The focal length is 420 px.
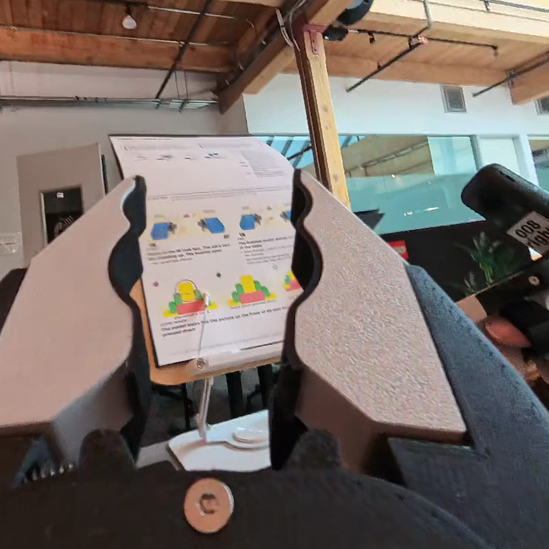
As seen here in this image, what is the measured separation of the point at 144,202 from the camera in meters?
0.124

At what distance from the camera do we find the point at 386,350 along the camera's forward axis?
0.260ft

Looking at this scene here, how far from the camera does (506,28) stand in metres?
4.719

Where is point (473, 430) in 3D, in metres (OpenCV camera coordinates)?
(0.028, 0.022, 0.070)

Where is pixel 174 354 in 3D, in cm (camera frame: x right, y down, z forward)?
(-12.4, 8.9, 50.1)

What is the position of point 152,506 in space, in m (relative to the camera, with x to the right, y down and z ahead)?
(-0.015, 0.027, 0.053)

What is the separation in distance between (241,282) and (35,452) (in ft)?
1.699

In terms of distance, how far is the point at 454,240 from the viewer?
22.71 inches

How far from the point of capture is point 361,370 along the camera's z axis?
7.6 cm

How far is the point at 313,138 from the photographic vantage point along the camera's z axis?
3.555m

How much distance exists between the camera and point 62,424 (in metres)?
0.064

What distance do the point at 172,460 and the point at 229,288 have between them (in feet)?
0.809

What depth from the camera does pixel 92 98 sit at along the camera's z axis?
13.014ft

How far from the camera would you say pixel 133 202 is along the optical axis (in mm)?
113
